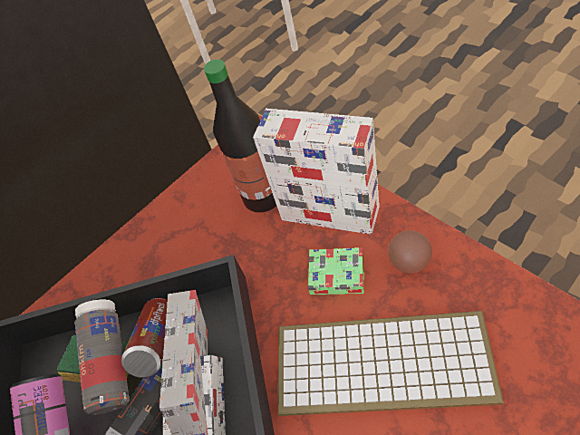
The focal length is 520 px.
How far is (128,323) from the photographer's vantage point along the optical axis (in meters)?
0.85

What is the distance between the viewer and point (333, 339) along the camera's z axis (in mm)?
764

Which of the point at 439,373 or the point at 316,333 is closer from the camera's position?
the point at 439,373

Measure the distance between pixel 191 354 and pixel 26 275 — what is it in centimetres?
81.0

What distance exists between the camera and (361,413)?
0.71 m

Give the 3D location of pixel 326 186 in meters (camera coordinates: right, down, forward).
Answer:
(0.056, -0.048, 0.791)

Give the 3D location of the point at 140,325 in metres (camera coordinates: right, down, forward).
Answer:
(-0.216, 0.157, 0.751)

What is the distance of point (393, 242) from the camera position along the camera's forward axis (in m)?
0.79

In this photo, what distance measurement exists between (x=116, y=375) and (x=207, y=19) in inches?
81.58

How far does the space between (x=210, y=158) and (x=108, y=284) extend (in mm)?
313

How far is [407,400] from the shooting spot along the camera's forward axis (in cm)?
69.7

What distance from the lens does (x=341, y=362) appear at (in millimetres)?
740

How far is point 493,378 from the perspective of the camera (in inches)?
27.26

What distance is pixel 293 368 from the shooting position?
2.450ft

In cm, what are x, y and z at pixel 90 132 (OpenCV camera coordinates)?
(-45.8, -19.4, 118.7)

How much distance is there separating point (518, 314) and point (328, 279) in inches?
11.04

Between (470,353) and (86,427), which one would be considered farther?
(86,427)

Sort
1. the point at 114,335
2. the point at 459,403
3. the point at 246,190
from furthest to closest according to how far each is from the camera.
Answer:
the point at 246,190, the point at 114,335, the point at 459,403

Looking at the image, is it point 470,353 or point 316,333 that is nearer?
point 470,353

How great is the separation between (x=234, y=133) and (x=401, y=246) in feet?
0.99

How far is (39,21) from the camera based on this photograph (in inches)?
38.76

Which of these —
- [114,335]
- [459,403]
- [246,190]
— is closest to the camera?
[459,403]

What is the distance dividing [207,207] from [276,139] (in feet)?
0.94
